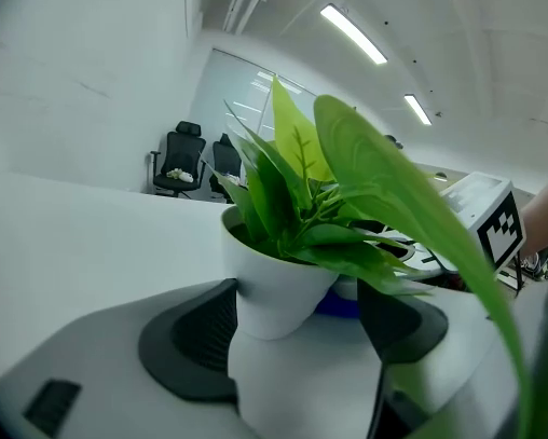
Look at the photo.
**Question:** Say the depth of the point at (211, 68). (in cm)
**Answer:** 168.0

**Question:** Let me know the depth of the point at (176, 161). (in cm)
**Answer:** 188.8

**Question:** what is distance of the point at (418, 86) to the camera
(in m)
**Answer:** 1.906

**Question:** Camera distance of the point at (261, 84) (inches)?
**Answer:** 79.4

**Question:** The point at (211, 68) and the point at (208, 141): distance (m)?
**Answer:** 1.063

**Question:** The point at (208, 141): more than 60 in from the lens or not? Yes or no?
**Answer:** Yes.

